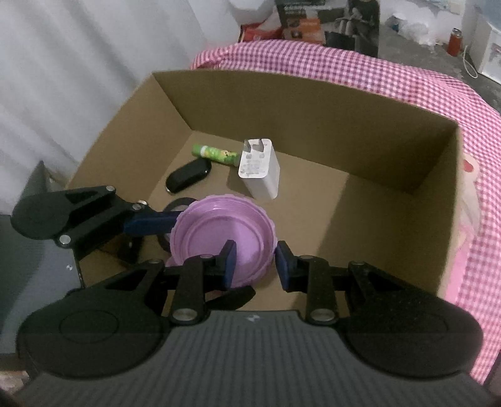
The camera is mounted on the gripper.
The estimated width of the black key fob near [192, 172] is 27 mm.
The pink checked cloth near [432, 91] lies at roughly 240 mm from the camera.
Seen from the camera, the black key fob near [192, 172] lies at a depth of 276 mm.
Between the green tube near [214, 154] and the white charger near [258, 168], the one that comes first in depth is the white charger.
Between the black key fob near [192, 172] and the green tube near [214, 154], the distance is 35 mm.
